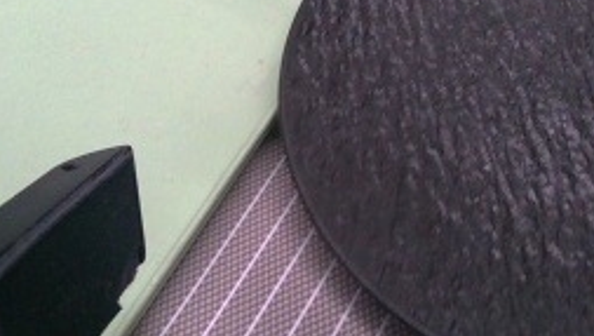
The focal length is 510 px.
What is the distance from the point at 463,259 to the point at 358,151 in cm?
5.1

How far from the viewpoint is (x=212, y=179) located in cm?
20.2

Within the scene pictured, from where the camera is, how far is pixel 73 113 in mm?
226

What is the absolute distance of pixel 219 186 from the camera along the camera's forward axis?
19.4cm

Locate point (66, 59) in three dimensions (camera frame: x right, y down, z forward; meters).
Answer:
(-0.104, -0.049, 0.238)

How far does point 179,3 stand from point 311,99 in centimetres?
9.6

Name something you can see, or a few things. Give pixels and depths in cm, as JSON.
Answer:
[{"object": "black textured plate", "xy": [552, 121], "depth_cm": 18.0}, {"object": "green tray", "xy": [24, 27], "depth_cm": 25.0}, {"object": "striped placemat", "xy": [294, 318], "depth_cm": 17.9}]

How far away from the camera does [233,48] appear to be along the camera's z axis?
225mm

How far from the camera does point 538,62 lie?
190 millimetres

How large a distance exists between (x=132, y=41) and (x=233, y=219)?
101 millimetres

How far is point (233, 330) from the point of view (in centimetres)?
18.0

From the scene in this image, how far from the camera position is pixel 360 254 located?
16.1 cm

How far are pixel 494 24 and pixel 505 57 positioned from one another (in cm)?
1.6

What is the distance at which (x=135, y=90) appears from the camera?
0.738ft

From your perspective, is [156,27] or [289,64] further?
[156,27]

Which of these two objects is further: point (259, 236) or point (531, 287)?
point (259, 236)

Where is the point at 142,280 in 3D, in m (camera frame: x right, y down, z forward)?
(-0.054, 0.040, 0.190)
